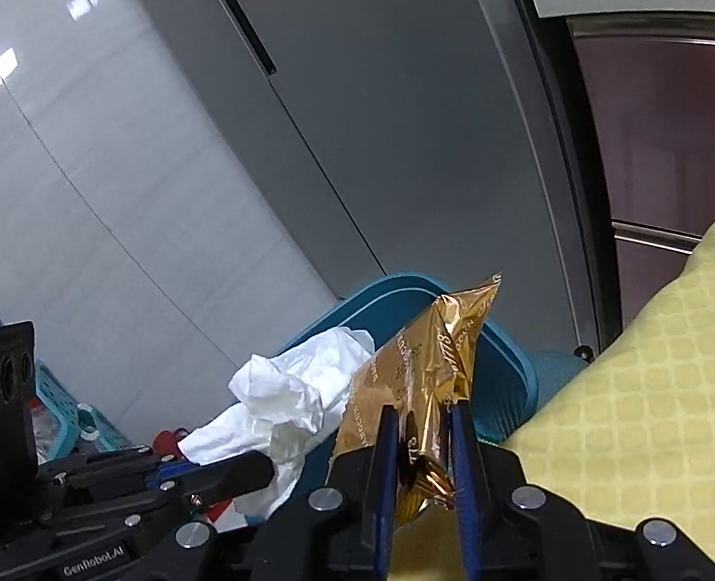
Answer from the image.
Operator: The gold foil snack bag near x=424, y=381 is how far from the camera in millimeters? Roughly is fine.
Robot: around 118 mm
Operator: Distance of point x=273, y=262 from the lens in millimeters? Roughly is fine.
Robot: around 1353 mm
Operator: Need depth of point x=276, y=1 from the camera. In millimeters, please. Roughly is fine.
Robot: around 591 mm
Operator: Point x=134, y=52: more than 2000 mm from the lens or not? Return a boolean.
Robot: false
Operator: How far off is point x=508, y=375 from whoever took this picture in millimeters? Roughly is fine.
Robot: around 251 mm
